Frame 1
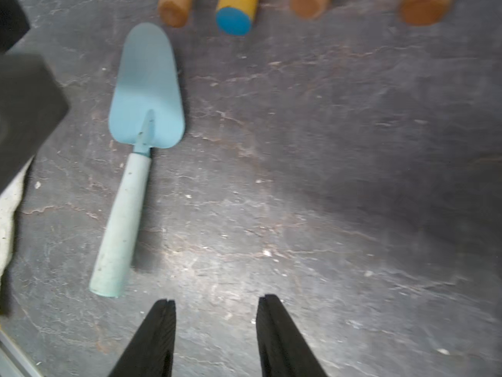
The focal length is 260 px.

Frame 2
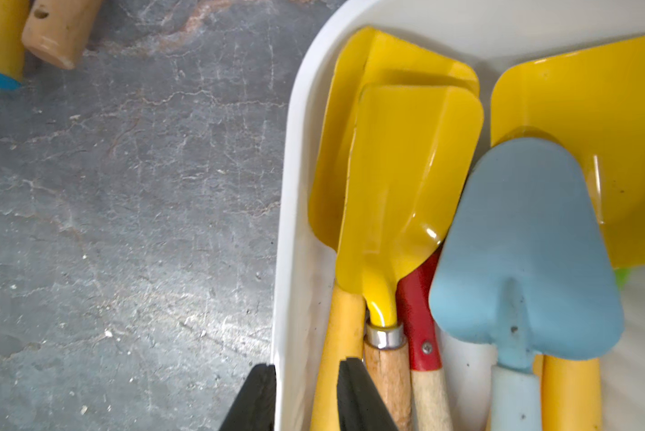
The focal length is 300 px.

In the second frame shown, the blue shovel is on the right.
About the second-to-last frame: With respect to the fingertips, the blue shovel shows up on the left side of the frame.
